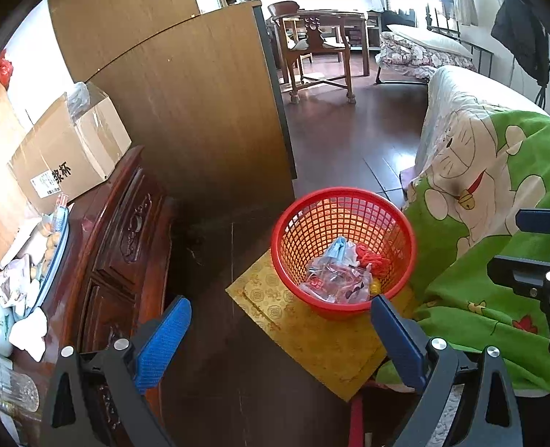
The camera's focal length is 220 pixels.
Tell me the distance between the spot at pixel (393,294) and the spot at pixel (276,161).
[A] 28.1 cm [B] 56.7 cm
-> B
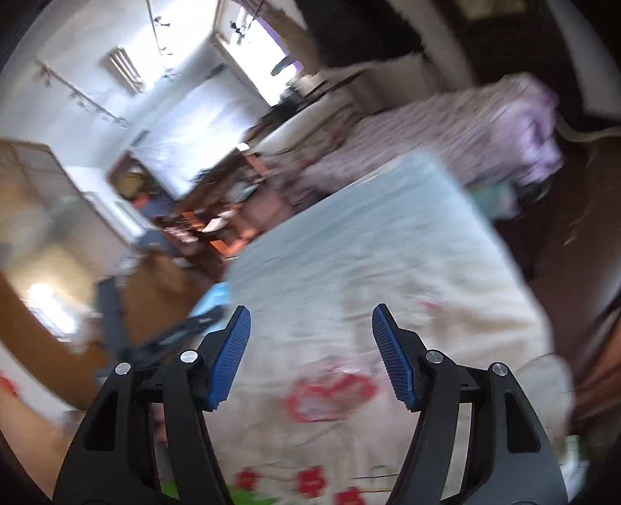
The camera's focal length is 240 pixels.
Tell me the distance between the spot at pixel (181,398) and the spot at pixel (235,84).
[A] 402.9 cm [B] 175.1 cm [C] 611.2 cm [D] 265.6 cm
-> A
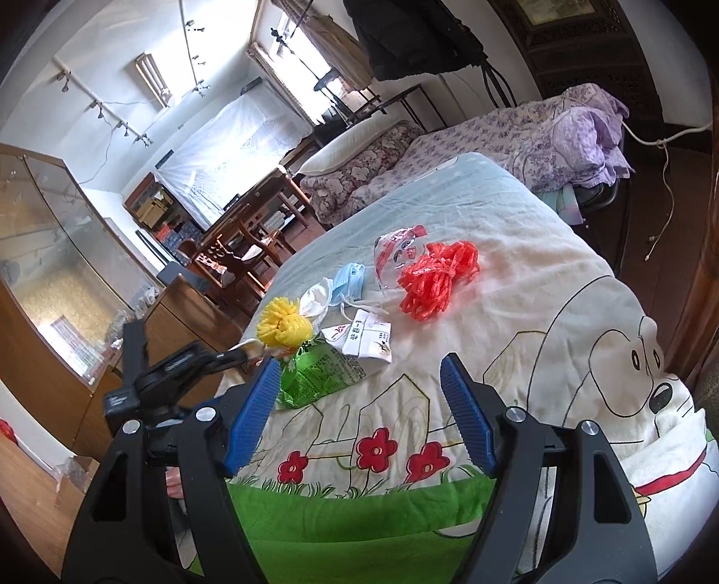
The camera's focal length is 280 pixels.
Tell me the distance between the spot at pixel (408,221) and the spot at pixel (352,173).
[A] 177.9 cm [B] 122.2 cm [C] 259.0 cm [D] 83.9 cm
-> B
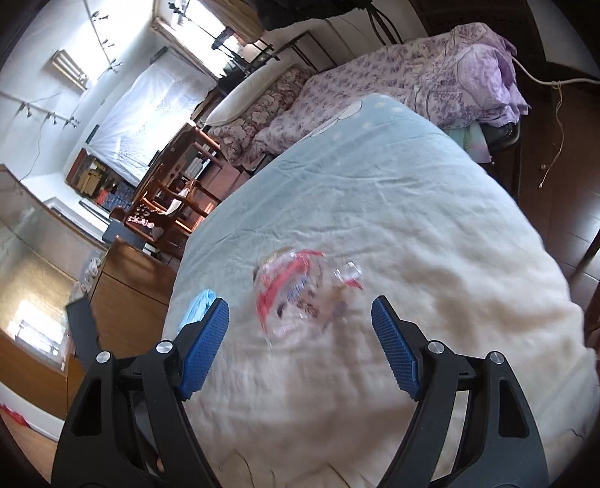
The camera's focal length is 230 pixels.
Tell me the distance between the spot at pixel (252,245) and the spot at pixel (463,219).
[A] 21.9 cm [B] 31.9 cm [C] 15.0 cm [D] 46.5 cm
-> A
